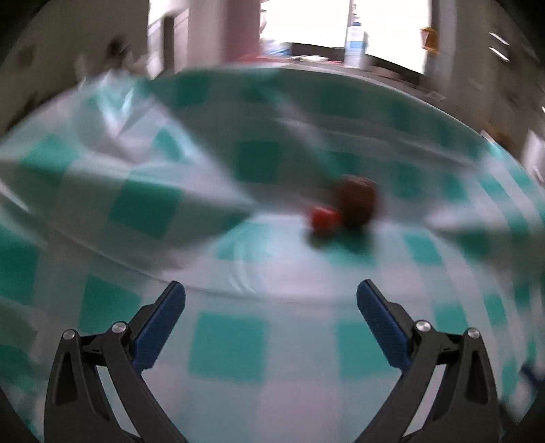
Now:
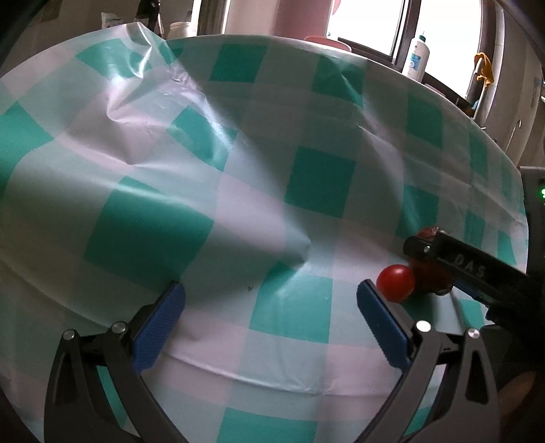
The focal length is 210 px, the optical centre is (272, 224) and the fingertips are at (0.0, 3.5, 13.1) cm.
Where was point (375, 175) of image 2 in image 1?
[299, 149]
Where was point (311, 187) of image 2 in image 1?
[251, 167]
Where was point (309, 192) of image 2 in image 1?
[250, 170]
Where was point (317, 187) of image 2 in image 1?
[255, 166]
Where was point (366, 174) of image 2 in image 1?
[291, 150]
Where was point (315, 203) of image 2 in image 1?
[255, 177]
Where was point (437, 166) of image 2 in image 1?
[357, 132]
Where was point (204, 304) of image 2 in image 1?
[184, 246]
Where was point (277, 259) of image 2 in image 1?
[232, 216]
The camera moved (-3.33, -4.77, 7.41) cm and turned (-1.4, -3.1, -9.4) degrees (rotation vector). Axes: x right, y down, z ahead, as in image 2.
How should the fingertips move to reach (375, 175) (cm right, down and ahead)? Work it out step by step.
Same point in image 1: (299, 149)
Lens distortion: too large to triangulate
Estimated depth ≈ 17.8 cm
Right of the camera ≈ 9.8 cm
Down from the camera ≈ -4.6 cm
Offset = (right, down, depth) - fingertips = (9.8, -4.6, 17.8) - (0.0, 3.5, 13.1) = (9.8, -8.1, 4.7) cm
Between the fingers? no
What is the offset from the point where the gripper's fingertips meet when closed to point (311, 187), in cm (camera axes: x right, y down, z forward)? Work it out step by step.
Same point in image 1: (251, 167)
Lens distortion: small
Without the rotation = (251, 167) rotated by (1.4, 3.1, 9.4) degrees = (272, 160)
Parallax in x = 272 - 311 = -39 px
Pixels from centre = 272 - 272 = 0 px
Depth = (focal length × move right - pixels from centre × move ahead) / parallax = (210 × (-3.33) - 0 × 7.41) / (-39) = (-699.3 - 0) / (-39) = -699.3 / (-39) = 17.9 cm
Right of the camera ≈ 3.5 cm
Down from the camera ≈ -3.2 cm
Offset = (right, down, depth) - fingertips = (3.5, -3.2, 17.9) - (0.0, 3.5, 13.1) = (3.5, -6.7, 4.8) cm
Between the fingers? no
